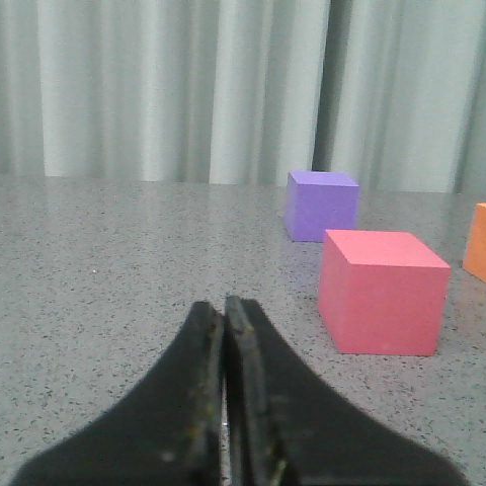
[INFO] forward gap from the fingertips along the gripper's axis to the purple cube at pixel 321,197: 36 centimeters
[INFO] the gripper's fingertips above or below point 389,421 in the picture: above
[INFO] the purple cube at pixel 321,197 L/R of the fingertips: right
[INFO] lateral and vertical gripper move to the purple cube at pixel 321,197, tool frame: right: 10 centimeters, down: 7 centimeters
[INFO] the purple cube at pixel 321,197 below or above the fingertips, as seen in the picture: above
